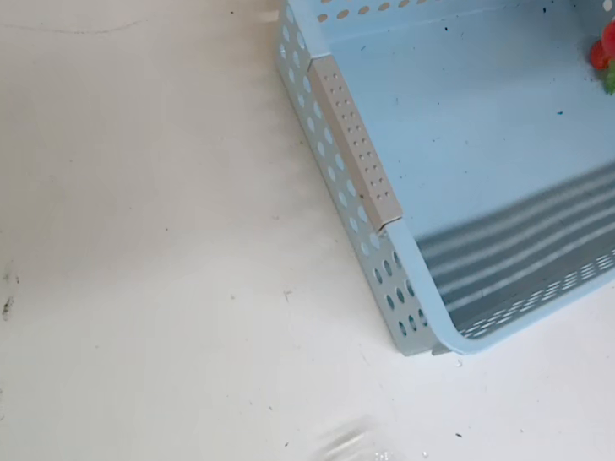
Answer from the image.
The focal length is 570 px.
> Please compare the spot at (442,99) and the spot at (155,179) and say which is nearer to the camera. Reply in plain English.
Comparing the spot at (442,99) and the spot at (155,179), the smaller distance from the camera belongs to the spot at (155,179).
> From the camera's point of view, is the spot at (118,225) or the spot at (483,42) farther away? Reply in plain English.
Of the spot at (483,42) and the spot at (118,225), the one sitting further away is the spot at (483,42).
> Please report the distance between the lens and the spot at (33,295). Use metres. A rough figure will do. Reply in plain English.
The spot at (33,295) lies at roughly 0.29 m from the camera.
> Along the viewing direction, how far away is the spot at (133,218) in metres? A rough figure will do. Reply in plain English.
From the look of it, the spot at (133,218) is 0.31 m from the camera.
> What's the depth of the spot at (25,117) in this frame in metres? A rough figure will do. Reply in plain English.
The spot at (25,117) sits 0.32 m from the camera.
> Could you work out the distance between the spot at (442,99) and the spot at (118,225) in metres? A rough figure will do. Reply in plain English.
A straight line from the spot at (442,99) to the spot at (118,225) would be 0.21 m long.
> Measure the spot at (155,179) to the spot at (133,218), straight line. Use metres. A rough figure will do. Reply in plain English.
The spot at (155,179) and the spot at (133,218) sit about 0.02 m from each other.
